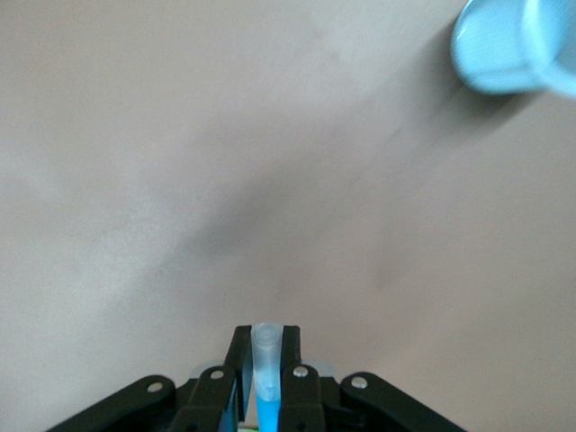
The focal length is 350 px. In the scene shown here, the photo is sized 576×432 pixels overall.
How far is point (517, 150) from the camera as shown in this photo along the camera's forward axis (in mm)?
289

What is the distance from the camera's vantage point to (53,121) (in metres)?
0.305

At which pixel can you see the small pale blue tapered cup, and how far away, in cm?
(508, 47), 20.0 cm

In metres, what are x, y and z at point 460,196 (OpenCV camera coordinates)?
(0.149, -0.018, 0.304)

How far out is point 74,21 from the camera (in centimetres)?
27.9

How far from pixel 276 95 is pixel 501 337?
1.049 feet

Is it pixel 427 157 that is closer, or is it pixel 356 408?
pixel 356 408

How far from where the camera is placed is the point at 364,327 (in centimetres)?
35.1

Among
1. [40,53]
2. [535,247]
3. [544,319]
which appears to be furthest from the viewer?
[544,319]

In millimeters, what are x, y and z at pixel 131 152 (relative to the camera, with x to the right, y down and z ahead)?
(-141, -58, 310)

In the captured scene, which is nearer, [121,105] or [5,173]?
[121,105]

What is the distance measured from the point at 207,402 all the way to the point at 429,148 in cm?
26.5

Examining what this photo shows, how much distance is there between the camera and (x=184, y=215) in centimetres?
32.6

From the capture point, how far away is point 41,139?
1.020 feet

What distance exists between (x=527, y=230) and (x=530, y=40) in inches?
7.37

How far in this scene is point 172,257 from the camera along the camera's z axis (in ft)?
1.115

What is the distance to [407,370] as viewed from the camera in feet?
1.194

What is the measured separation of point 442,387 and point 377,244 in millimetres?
183
